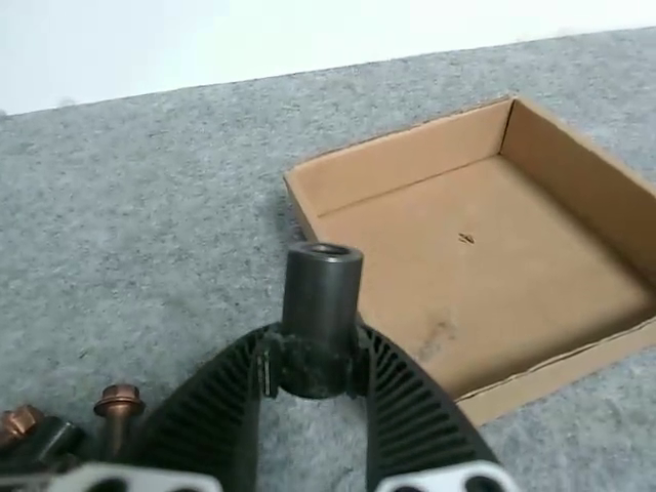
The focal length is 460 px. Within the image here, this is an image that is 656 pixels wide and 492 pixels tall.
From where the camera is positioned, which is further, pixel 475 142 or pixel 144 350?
pixel 475 142

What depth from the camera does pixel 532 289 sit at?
23.2cm

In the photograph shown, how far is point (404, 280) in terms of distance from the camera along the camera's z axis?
0.244 metres

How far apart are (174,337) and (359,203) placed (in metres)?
0.131

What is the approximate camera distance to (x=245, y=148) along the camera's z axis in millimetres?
345

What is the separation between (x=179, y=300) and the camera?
249mm

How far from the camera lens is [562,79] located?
0.372m

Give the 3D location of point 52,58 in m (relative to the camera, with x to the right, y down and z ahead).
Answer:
(-0.238, -0.156, 0.384)

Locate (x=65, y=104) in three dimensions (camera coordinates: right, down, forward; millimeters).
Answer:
(-245, -127, 413)

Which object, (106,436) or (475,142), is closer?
(106,436)

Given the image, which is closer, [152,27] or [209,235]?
[209,235]

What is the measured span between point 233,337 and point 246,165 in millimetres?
145

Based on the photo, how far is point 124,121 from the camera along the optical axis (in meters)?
0.388

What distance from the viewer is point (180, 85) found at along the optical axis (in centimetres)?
41.6

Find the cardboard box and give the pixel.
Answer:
(400,169)

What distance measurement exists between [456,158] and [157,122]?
24.5 centimetres

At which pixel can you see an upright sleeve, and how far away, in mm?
(323, 282), 110 mm

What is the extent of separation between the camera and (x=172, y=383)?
0.704 feet

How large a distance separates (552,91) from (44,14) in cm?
40.0
